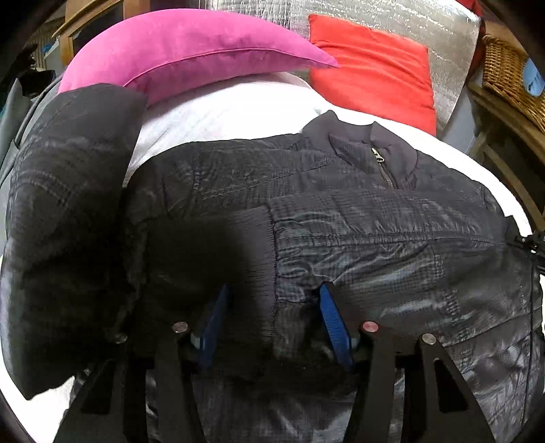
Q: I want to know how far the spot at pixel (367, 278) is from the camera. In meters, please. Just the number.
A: 0.117
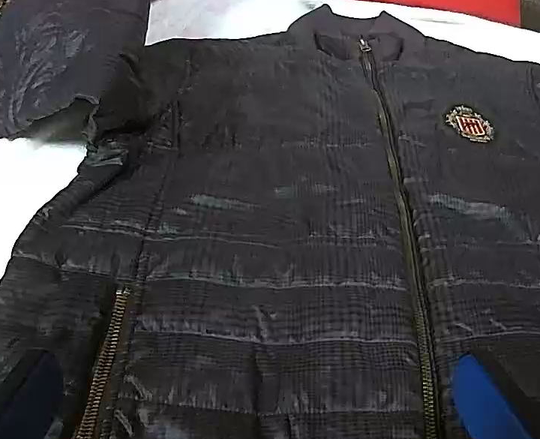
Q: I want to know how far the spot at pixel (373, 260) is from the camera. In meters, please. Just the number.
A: 0.274
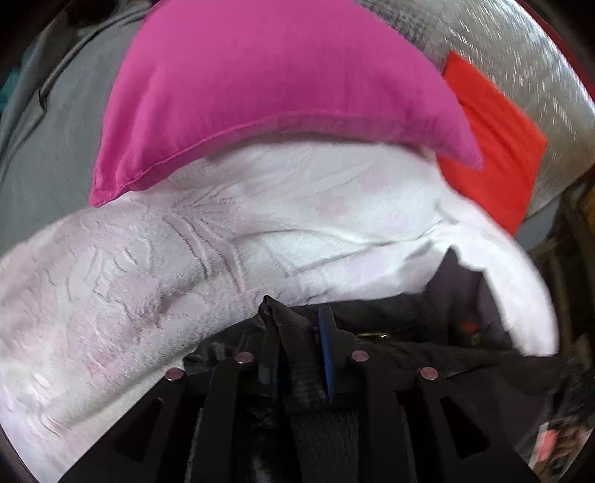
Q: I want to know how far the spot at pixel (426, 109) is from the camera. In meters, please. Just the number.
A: 0.132
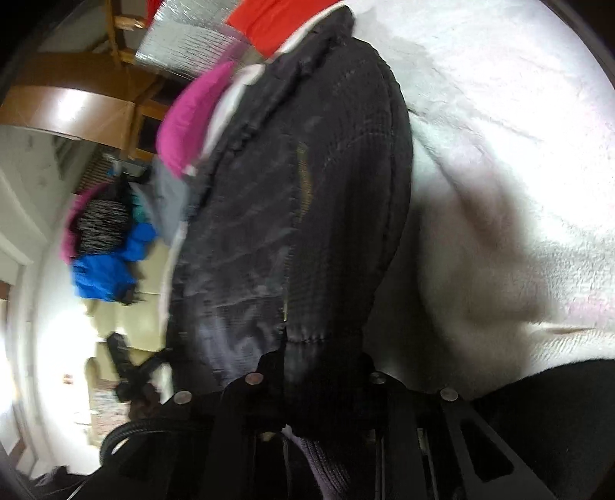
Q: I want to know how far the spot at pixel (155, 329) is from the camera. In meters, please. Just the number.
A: 0.763
